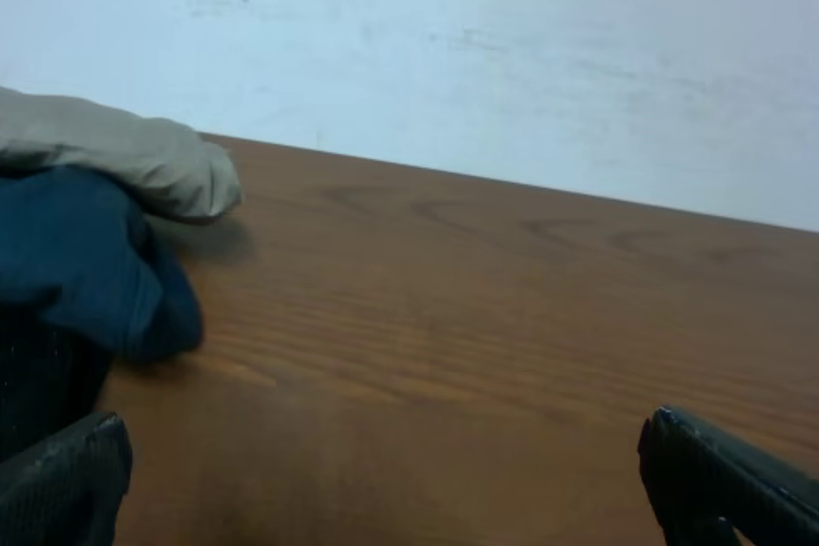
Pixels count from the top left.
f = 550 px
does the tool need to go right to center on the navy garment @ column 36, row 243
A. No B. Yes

A.

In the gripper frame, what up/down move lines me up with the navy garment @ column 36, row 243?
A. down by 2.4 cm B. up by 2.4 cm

A.

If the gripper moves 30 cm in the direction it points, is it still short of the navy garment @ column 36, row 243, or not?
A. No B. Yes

A.

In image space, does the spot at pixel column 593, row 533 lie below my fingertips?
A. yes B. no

A.

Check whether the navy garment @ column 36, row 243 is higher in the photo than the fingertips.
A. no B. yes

B.

